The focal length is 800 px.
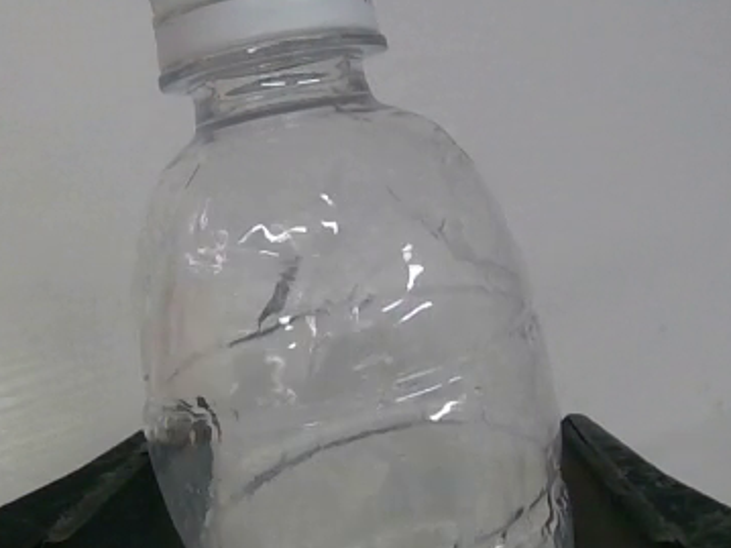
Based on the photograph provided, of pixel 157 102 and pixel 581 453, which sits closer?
pixel 581 453

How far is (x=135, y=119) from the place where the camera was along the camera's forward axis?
29.5 cm

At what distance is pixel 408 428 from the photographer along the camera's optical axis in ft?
0.455

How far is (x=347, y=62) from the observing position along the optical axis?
0.134 m

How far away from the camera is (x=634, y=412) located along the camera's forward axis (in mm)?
334

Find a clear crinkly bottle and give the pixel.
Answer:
(339, 373)

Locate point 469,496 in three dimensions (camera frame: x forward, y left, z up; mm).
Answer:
(140, -19, -40)

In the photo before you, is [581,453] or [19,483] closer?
[581,453]

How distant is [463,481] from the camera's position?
14.1 cm

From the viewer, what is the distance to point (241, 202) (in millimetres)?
139

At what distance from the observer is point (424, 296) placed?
13.7 centimetres

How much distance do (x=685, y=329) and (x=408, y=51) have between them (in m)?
0.171

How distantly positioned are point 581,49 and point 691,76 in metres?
0.060

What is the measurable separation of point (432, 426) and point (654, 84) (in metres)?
0.282

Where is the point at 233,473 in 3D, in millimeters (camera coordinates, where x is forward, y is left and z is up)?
(138, 23, -35)

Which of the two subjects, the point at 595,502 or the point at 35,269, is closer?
the point at 595,502

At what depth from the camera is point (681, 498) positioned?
0.316ft

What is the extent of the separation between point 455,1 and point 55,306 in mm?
201
